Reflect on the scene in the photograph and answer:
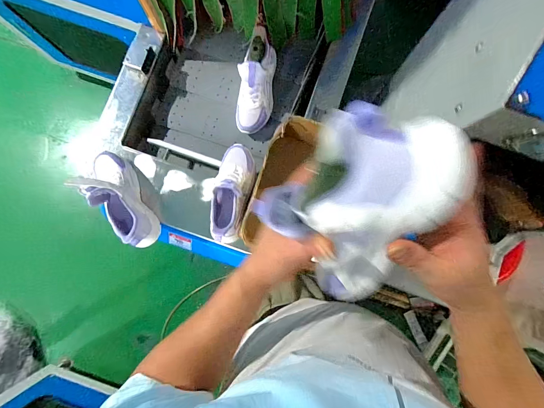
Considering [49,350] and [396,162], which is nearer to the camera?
[396,162]

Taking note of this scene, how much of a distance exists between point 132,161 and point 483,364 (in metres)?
0.804

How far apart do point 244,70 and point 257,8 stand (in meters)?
0.164

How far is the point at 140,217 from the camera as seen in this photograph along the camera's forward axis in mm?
680

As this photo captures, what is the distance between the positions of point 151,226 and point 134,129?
28.7 centimetres

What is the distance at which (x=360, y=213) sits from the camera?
0.880 feet

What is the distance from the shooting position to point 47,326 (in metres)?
1.496

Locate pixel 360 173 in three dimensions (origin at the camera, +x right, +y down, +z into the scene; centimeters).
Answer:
(7.5, -2.6, 24.4)

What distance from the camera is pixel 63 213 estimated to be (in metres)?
1.815

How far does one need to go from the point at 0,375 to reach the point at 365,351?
5.867 ft

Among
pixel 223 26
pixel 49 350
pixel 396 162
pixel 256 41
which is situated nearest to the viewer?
pixel 396 162

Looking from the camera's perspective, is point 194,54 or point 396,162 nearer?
point 396,162

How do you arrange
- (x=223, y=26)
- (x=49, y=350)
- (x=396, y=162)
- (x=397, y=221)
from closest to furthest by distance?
1. (x=396, y=162)
2. (x=397, y=221)
3. (x=223, y=26)
4. (x=49, y=350)

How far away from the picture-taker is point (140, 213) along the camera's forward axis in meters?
0.686

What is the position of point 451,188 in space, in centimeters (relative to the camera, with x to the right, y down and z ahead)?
(14.2, -1.2, 22.6)

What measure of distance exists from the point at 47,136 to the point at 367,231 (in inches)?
70.43

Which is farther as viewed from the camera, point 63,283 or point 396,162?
point 63,283

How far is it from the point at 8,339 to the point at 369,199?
1875mm

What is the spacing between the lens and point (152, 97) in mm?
807

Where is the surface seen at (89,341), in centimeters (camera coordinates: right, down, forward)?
(-105.3, 79.5, 165.1)

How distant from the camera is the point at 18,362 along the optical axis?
1.378m

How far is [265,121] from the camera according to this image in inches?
31.64

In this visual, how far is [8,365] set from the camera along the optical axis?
1348 mm
